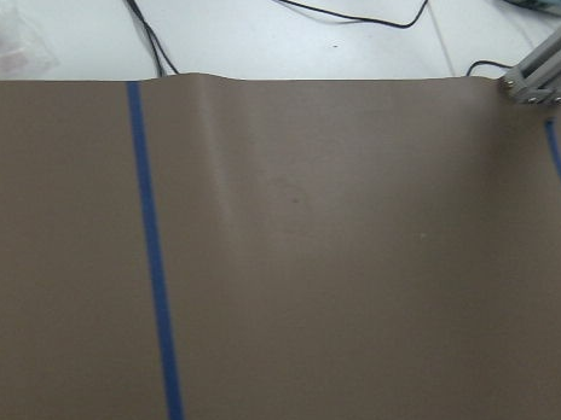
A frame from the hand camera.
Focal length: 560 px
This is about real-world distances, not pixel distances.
<question>Measure the straight-line distance from pixel [560, 44] to pixel [173, 169]. A rough figure will do.</question>
<answer>Approximately 0.38m.</answer>
<question>Tell me the distance from the viewpoint to pixel [433, 205]. A rough figure will do.</question>
<answer>Approximately 0.48m.</answer>
<question>Estimate the distance between the camera and pixel [173, 169]. A rough figure will do.</question>
<answer>Approximately 0.44m.</answer>
<question>Estimate the true distance between pixel [68, 384] and pixel [510, 62]. A rough figure will do.</question>
<answer>Approximately 0.62m.</answer>
<question>Report the depth value at pixel [68, 384]. A rough figure will do.</question>
<answer>Approximately 0.37m.</answer>
<question>Is pixel [324, 99] at a shallower depth than pixel [334, 22]?</question>
<answer>Yep.</answer>
